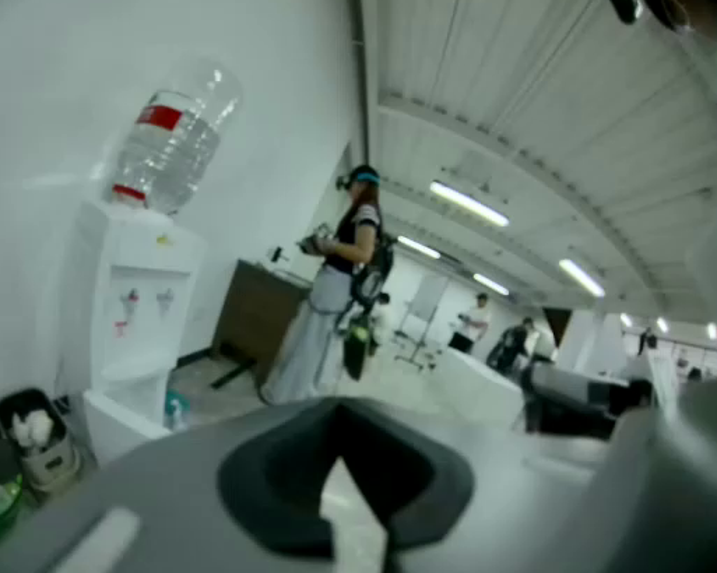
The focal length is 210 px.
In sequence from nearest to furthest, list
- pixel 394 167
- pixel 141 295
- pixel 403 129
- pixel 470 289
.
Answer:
pixel 141 295 < pixel 403 129 < pixel 394 167 < pixel 470 289

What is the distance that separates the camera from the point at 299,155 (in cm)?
137.1

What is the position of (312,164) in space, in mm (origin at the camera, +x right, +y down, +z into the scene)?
(-368, -1028, 1595)

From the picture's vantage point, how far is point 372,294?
3.599ft

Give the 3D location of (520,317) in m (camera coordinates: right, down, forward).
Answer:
(3.808, 0.706, 4.331)

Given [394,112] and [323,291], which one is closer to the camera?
[323,291]

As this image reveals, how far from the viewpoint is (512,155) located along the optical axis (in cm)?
173.5

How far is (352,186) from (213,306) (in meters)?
1.150

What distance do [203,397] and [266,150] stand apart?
1.451 meters

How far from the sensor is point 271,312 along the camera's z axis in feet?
3.863

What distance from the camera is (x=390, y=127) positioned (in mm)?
2223

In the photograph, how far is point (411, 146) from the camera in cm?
241.0

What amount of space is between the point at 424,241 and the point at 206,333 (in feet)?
13.881

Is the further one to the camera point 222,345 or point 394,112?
point 394,112

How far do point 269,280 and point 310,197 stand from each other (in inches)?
41.07

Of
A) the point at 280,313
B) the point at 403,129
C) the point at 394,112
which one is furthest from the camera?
the point at 403,129

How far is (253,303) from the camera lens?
1180mm

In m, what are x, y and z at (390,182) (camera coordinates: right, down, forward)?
(0.576, -1.799, 3.449)

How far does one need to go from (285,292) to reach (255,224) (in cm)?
51.2

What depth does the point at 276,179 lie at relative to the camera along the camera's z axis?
124.6 cm

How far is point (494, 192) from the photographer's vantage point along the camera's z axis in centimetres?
248.9

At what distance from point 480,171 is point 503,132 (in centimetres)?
67.5
